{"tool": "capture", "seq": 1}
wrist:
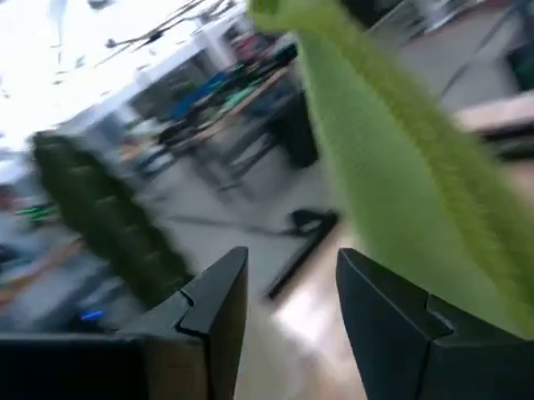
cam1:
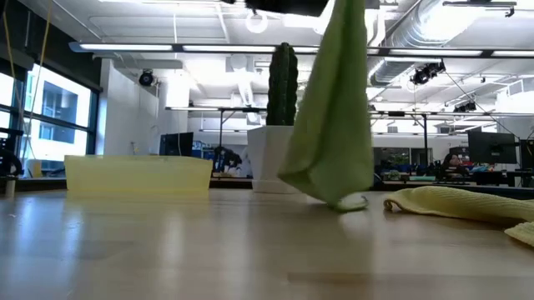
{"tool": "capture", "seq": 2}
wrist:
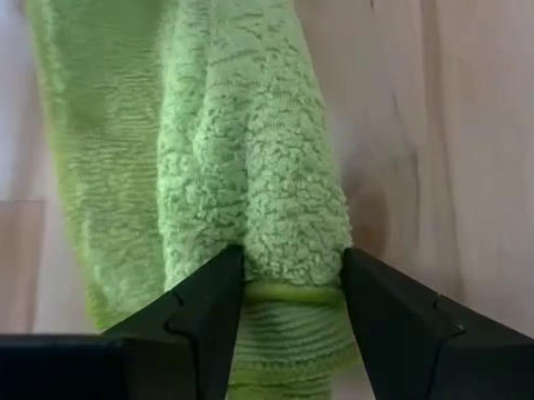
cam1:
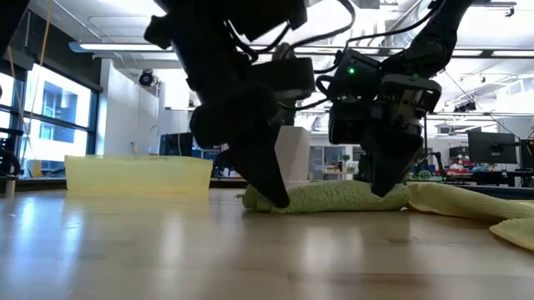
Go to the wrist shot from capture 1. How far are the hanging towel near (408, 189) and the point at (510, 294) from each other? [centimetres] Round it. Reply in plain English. Estimated: 5 cm.
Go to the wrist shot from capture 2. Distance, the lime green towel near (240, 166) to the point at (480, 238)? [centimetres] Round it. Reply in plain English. Estimated: 7 cm.
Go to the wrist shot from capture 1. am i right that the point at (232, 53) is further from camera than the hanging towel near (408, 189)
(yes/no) yes
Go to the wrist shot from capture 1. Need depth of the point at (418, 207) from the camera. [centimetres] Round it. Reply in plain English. Depth: 12 cm.
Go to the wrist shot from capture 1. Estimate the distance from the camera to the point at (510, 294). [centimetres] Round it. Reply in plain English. 11 cm, roughly.
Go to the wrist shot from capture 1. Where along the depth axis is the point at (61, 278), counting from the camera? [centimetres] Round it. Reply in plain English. Close to 293 cm.
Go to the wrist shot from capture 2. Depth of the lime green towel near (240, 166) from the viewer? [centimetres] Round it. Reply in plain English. The camera is 10 cm from the lime green towel near (240, 166).
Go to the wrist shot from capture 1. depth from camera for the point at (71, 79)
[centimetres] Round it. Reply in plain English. 330 cm from the camera.
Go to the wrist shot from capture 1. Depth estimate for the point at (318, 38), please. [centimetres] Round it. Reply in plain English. The camera is 13 cm from the point at (318, 38).
